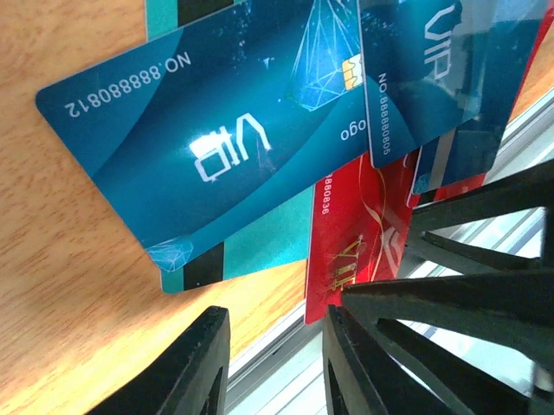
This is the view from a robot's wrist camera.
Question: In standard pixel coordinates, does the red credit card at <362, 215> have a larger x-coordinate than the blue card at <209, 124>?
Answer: Yes

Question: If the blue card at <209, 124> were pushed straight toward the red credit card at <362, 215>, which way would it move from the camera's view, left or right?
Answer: Right

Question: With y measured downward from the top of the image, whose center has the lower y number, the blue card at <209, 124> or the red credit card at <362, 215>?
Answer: The blue card

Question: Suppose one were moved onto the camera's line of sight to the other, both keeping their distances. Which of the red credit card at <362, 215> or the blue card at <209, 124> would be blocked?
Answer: The red credit card

